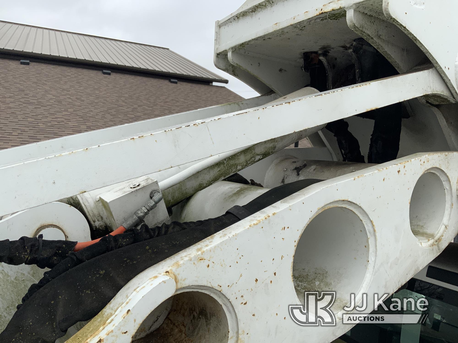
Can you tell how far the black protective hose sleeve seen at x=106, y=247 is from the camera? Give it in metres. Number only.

1.385

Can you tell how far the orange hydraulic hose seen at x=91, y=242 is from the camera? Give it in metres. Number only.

1.442

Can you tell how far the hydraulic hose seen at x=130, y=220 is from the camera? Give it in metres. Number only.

1.540

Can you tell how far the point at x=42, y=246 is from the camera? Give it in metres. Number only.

1.356

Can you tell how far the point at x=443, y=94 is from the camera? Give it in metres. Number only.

1.920

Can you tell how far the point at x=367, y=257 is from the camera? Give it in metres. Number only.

1.621

